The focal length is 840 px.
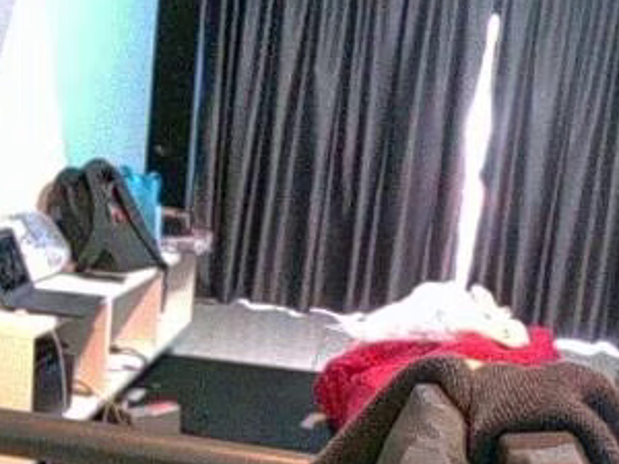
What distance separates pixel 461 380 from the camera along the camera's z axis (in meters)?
0.09

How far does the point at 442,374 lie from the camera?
94 millimetres

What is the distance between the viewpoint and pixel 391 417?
0.326ft

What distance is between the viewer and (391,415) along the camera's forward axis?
0.10 metres

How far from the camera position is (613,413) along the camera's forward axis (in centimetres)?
9.1

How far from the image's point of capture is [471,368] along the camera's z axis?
0.316 feet

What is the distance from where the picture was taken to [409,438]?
0.08 metres

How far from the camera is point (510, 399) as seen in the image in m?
0.09
